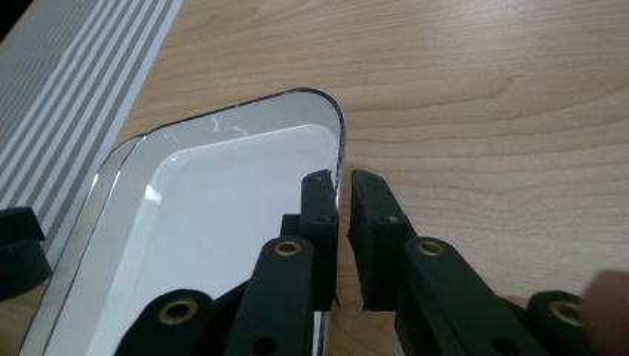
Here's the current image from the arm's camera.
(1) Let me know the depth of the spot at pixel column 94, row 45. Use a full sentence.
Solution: Looking through the camera, the spot at pixel column 94, row 45 is about 13.5 in away.
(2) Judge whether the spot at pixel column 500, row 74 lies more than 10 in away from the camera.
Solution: No
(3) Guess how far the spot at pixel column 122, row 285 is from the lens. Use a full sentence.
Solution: Relative to the camera, the spot at pixel column 122, row 285 sits at a depth of 7.2 in.
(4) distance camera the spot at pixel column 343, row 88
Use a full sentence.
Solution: Seen from the camera, the spot at pixel column 343, row 88 lies at a depth of 7.8 in.
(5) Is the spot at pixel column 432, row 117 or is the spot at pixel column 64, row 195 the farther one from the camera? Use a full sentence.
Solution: Measured from the camera, the farther of the spot at pixel column 432, row 117 and the spot at pixel column 64, row 195 is the spot at pixel column 64, row 195.
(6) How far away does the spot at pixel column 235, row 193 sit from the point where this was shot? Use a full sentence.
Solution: Along the camera's viewing axis, the spot at pixel column 235, row 193 is 7.0 in out.
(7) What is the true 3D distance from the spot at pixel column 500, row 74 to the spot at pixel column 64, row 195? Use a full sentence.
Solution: A straight line from the spot at pixel column 500, row 74 to the spot at pixel column 64, row 195 would be 12.1 in long.
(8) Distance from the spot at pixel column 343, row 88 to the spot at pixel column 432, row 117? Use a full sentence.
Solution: The distance from the spot at pixel column 432, row 117 to the spot at pixel column 343, row 88 is 2.3 in.
